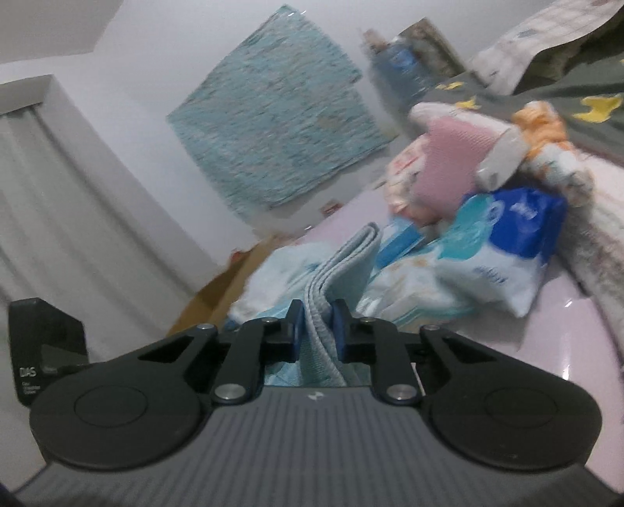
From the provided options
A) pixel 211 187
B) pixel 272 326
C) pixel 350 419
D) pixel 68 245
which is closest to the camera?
pixel 350 419

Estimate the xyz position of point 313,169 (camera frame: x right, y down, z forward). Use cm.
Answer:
(-2.8, -51.7, 202.6)

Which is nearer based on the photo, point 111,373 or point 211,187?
point 111,373

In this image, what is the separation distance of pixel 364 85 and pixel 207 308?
5.370ft

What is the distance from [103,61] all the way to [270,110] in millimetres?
1607

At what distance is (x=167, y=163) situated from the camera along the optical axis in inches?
76.13

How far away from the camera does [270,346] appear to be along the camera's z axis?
0.288ft

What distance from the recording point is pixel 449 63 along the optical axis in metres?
1.37

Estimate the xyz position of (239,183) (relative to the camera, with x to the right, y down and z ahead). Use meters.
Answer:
(-0.602, -0.460, 2.167)

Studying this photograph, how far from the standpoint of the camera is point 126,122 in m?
1.73

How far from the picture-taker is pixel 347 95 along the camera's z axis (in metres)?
1.72

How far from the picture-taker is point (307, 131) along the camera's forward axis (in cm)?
188.8

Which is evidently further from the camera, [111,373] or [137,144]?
[137,144]

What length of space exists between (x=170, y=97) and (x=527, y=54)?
2268mm

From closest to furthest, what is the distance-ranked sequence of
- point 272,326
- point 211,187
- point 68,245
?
point 272,326 < point 68,245 < point 211,187

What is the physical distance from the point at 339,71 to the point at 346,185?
2.673 feet

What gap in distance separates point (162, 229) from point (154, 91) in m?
1.14

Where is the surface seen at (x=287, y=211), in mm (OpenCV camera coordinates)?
(-230, -236, 2233)

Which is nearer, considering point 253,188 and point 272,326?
point 272,326

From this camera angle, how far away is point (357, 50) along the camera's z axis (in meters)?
1.54

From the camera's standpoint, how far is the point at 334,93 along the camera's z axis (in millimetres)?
1721

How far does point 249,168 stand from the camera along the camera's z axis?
2.09 m

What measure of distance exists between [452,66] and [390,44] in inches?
16.04
